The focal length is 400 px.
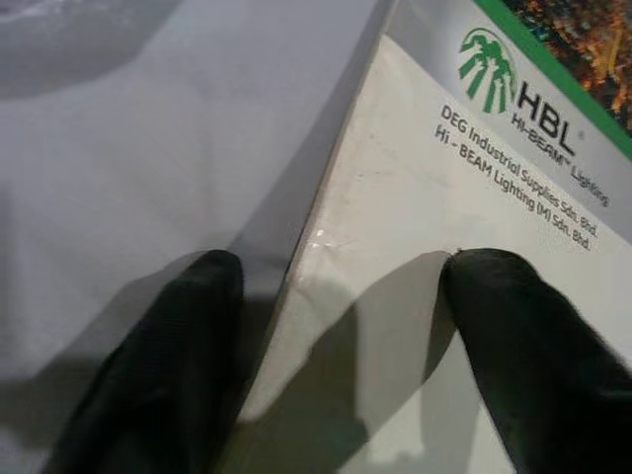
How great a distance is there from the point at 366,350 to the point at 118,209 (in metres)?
0.07

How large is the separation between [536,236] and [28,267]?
13.3 cm

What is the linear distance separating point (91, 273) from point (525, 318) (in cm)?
8.9

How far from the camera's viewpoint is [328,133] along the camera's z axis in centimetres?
11.2

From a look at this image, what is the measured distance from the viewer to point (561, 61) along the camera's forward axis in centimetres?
13.4

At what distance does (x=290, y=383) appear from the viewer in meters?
0.09

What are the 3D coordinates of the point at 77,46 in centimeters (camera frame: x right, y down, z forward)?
(-5.8, -4.5, 9.5)

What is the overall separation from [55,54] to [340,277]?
0.277 ft

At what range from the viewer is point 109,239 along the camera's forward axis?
0.09m

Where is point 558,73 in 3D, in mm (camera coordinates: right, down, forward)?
(80, -55, 134)

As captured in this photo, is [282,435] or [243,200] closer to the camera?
[282,435]

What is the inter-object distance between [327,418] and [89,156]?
8.1cm

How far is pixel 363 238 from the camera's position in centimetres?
9.9

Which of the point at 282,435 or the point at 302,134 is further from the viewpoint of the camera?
the point at 302,134

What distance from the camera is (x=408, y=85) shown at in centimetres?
11.0

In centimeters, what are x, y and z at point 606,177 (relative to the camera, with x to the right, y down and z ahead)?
(10.4, -2.1, 14.5)

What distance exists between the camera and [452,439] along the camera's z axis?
0.10 meters

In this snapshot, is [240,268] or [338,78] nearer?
[240,268]

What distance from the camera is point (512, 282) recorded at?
2.97 inches

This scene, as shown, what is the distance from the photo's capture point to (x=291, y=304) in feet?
0.29

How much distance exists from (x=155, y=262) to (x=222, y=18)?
70mm
